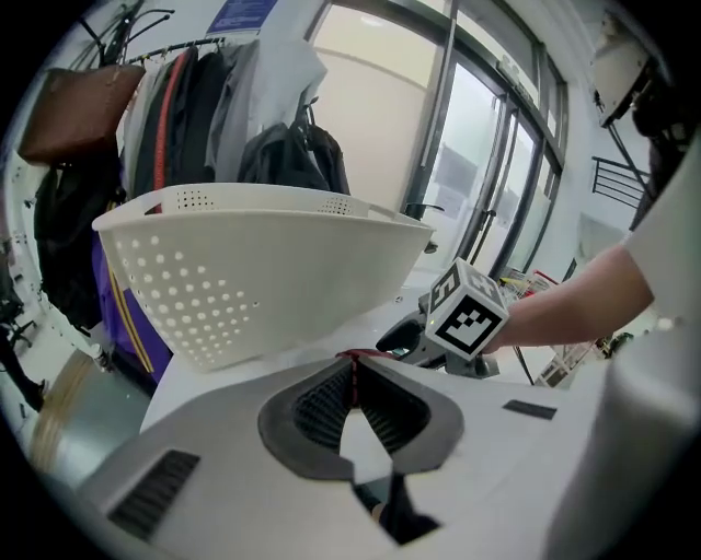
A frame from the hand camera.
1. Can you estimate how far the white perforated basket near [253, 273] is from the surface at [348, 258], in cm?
7.8 centimeters
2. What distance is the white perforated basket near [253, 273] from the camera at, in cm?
9.6 centimeters
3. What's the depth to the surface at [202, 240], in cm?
6.5 centimeters
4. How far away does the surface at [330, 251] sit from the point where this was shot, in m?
0.126 meters
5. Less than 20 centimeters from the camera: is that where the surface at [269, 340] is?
Yes
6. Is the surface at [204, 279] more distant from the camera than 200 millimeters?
No
